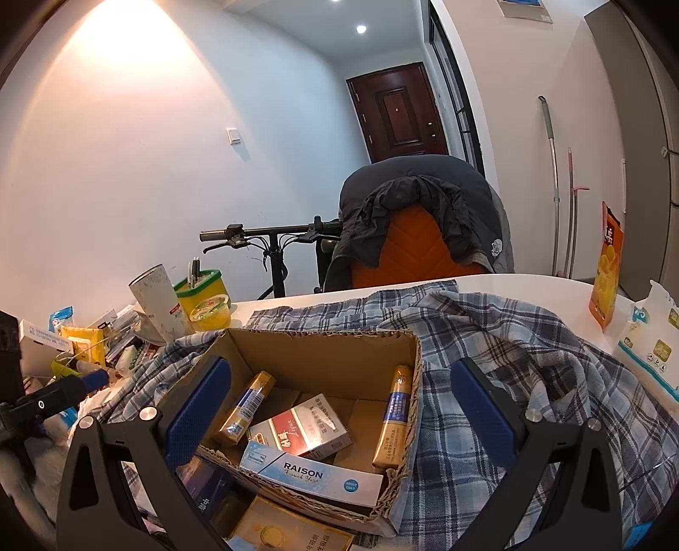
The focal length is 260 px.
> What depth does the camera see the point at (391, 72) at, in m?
About 2.838 m from the camera.
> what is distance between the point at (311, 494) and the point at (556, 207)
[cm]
approx 147.3 cm
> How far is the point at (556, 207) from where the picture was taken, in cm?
93.1 cm, roughly.
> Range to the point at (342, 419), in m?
I'd say 0.230 m.
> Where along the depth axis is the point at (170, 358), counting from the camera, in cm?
Around 38.9 cm.
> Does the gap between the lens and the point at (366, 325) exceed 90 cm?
Nope.
